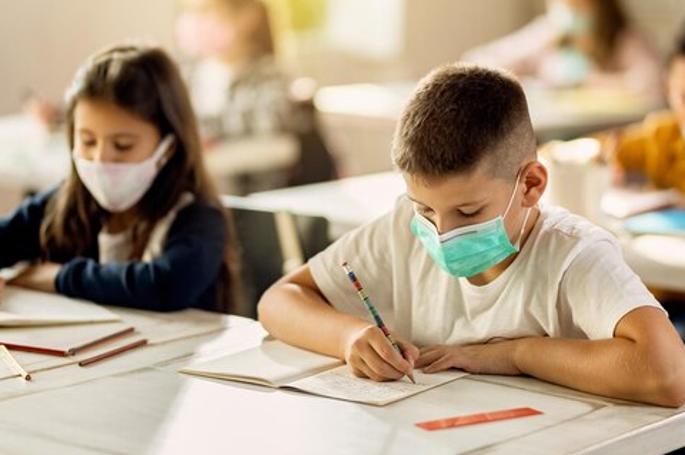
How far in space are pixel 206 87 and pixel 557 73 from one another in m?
1.62

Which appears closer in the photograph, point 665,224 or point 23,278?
point 23,278

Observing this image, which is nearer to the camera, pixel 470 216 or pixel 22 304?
pixel 470 216

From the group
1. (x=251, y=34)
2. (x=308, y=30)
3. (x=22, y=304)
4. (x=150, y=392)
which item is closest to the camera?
(x=150, y=392)

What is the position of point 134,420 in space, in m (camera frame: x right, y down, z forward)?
(-0.24, 0.23, 1.79)

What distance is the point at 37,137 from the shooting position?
4396 millimetres

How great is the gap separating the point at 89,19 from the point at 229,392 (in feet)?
12.0

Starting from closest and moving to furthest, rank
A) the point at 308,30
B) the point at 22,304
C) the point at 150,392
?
the point at 150,392
the point at 22,304
the point at 308,30

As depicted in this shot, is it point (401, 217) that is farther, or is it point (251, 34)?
point (251, 34)

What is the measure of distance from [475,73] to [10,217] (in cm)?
107

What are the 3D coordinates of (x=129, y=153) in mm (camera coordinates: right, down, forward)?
(-365, -127, 2610)

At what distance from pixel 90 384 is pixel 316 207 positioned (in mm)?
1336

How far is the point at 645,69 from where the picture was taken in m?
5.76

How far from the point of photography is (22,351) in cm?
213

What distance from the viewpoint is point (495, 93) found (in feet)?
6.61

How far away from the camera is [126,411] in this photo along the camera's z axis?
183 centimetres

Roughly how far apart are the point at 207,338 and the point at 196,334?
0.03 metres

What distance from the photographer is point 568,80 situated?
5.82 metres

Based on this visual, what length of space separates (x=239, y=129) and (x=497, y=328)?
2726mm

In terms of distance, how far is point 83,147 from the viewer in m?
2.63

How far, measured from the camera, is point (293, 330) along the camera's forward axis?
215cm

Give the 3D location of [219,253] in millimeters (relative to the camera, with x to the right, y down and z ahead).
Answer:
(-209, 43, 2579)

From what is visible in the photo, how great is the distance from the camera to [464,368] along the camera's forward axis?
6.60 feet
